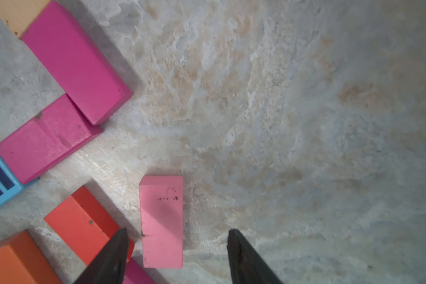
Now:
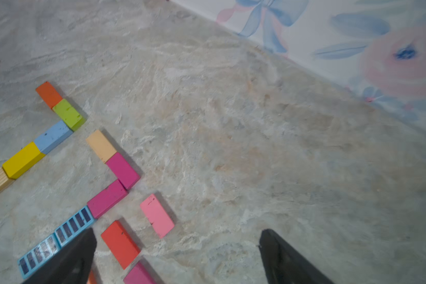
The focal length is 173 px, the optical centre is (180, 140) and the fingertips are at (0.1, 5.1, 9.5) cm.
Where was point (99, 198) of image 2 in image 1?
[24, 140]
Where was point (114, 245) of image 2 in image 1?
[75, 232]
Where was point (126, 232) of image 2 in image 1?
[105, 211]
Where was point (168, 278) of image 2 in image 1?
out of view
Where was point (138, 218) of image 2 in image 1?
[128, 187]
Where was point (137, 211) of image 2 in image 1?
[125, 173]
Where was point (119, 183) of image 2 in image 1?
[72, 107]
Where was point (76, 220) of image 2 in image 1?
out of view
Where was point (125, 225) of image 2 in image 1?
[100, 197]
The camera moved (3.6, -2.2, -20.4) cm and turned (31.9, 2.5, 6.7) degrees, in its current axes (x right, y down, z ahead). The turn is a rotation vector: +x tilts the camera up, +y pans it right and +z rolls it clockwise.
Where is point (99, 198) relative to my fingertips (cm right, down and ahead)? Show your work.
Same point in image 1: (24, 140)
Lens distortion: small
Corrected for the turn = (24, 140) rotated by (-31.9, -2.5, -6.7) degrees = (-20, 277)
Shift in x = -20 - 99 = -119 px
Pixels from centre = -20 - 180 = -200 px
Depth = (focal length * move right - pixels from centre * move ahead) / shift = (173 * 3.6 - (-200) * (-20.4)) / (-119) = (622.8 - 4080) / (-119) = -3457.2 / (-119) = 29.1 cm
Right of the camera ≈ -13.6 cm
Down from the camera ≈ 9.0 cm
Offset = (right, down, depth) - fingertips = (-13.6, 9.0, 29.1) - (0.1, 5.1, 9.5) = (-13.7, 3.9, 19.6) cm
Would closing now pinch that exact spot? no
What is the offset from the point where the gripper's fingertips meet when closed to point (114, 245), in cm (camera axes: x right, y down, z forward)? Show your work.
Same point in image 1: (75, 232)
Lens distortion: small
Corrected for the turn = (75, 232) rotated by (-31.9, -2.5, -6.7) degrees = (0, 482)
Shift in y = 482 - 245 = 237 px
Pixels from centre = 482 - 140 = 342 px
Depth = (focal length * move down - pixels from centre * move ahead) / shift = (173 * (-2.2) - 342 * (-20.4)) / 237 = (-380.6 - (-6976.8)) / 237 = 6596.2 / 237 = 27.8 cm
Right of the camera ≈ -10.6 cm
Down from the camera ≈ 15.7 cm
Offset = (right, down, depth) - fingertips = (-10.6, 15.7, 27.8) - (0.1, 5.1, 9.5) = (-10.7, 10.6, 18.3) cm
Would closing now pinch that exact spot? no
